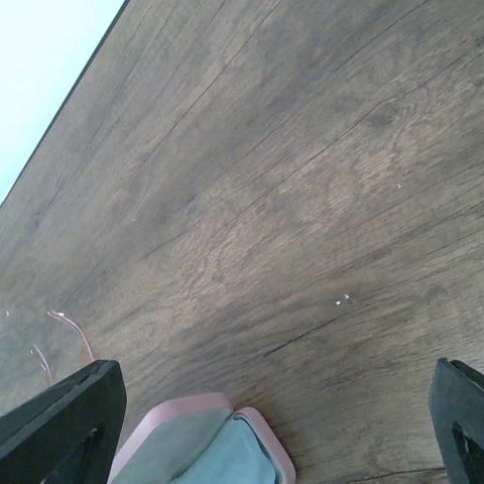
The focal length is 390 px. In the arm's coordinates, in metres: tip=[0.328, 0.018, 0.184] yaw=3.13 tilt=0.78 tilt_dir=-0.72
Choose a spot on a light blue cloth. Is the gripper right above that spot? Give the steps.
Light blue cloth: at (234, 459)
Where the gripper would land: (451, 309)
Gap right in the image ≈ -0.168 m
Gap up in the image ≈ -0.135 m
Image right, in the arm's axes = (cos(yaw), sin(yaw)) = (cos(3.13), sin(3.13)) = (-1.000, 0.012)
Image up, in the arm's axes = (-sin(yaw), cos(yaw)) = (-0.012, -1.000)
Move = gap right × image right + gap up × image up = -0.168 × (-1.000, 0.012) + (-0.135) × (-0.012, -1.000) = (0.170, 0.133) m
Goal = tip + move = (0.328, 0.018) + (0.170, 0.133) = (0.498, 0.151) m
Length of the move = √(0.170² + 0.133²) = 0.216 m
Lined up (within 0.02 m)? 0.216 ≥ 0.02, so no
